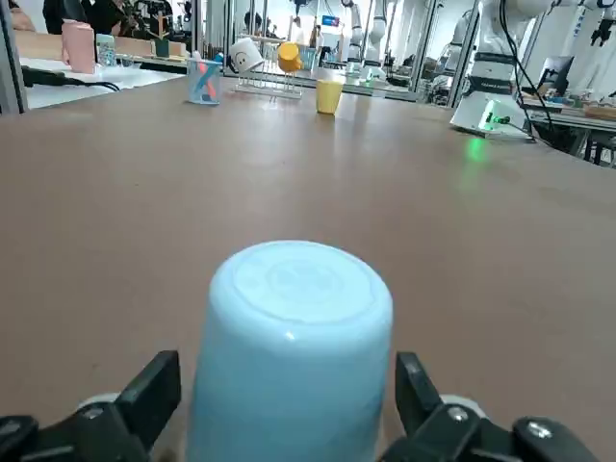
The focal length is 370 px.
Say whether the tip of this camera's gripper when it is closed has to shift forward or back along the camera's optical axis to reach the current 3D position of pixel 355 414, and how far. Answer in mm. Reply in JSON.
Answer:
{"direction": "back", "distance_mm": 47}

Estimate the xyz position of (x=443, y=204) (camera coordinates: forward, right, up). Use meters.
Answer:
(0.460, 0.165, 0.039)

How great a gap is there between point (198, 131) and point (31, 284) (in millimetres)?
470

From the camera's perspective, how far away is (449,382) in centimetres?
19.7

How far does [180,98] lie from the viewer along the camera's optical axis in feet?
3.118

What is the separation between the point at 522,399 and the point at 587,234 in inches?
13.04

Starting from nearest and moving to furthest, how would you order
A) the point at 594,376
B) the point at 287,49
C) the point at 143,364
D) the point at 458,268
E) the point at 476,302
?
1. the point at 143,364
2. the point at 594,376
3. the point at 476,302
4. the point at 458,268
5. the point at 287,49

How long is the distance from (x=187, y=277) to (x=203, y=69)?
786mm

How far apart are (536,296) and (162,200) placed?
1.110ft

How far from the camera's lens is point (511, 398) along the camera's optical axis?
19.2 cm

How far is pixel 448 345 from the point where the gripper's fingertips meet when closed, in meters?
0.115

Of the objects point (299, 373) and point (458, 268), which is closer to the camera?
point (299, 373)

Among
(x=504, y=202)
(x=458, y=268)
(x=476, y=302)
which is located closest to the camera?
(x=476, y=302)

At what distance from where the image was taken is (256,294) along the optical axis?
0.106m

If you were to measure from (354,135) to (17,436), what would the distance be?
77.0 centimetres

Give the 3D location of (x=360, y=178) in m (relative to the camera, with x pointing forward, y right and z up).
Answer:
(0.512, 0.069, 0.079)

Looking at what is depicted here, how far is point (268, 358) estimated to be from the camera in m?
0.099

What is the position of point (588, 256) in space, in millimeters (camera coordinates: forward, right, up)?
(373, 281, -20)

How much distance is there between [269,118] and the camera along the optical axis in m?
0.841

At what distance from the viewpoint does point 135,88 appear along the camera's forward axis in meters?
1.023

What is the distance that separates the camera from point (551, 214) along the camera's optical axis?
0.485m

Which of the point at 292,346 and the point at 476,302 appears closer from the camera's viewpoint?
the point at 292,346

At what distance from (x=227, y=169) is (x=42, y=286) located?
10.99 inches

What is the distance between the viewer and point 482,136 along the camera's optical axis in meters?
1.046

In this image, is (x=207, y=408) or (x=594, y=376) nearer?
(x=207, y=408)

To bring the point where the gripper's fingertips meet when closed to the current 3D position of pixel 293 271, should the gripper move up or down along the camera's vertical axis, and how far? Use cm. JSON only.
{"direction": "up", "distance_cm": 4.0}

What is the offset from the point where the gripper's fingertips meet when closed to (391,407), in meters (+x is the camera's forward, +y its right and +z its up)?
(0.021, 0.047, -0.031)
